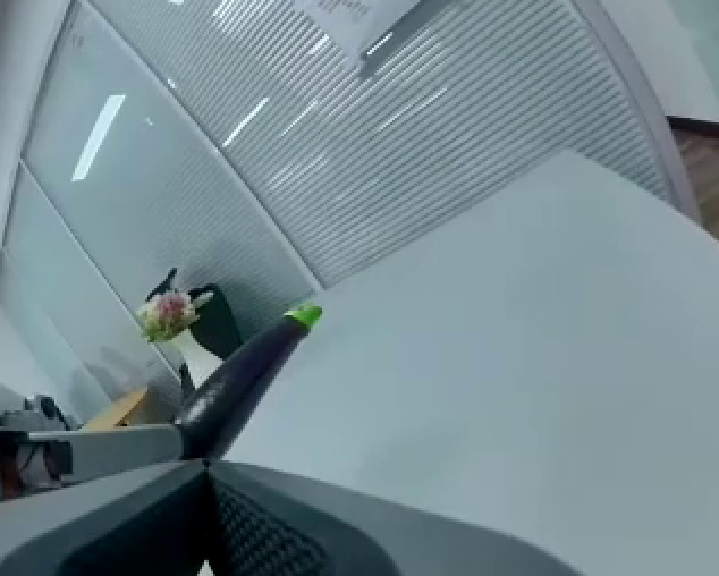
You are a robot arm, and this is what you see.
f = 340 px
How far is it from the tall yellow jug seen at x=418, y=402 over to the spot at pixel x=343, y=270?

This image doesn't seem to have a tall yellow jug in it.

